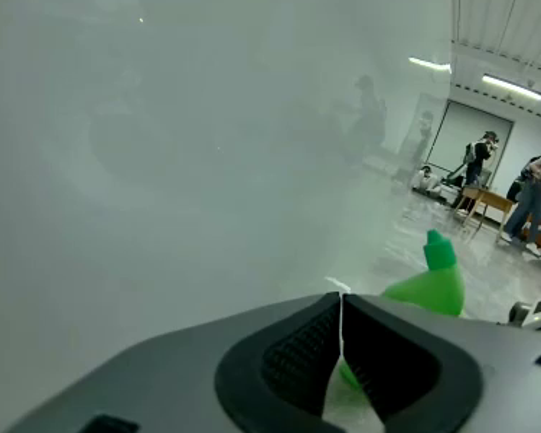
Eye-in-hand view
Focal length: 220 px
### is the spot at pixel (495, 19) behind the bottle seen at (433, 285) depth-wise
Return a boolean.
True

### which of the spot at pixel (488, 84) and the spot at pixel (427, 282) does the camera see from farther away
spot at pixel (488, 84)

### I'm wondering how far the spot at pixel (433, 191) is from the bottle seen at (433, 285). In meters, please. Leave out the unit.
4.85

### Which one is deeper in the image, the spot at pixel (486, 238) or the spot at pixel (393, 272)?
spot at pixel (486, 238)

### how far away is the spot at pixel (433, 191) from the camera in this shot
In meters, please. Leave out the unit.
3.74

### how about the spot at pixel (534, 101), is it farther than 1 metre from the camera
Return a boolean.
True

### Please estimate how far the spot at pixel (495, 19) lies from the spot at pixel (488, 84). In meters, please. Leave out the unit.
2.05

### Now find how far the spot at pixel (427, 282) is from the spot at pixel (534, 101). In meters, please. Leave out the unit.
5.86

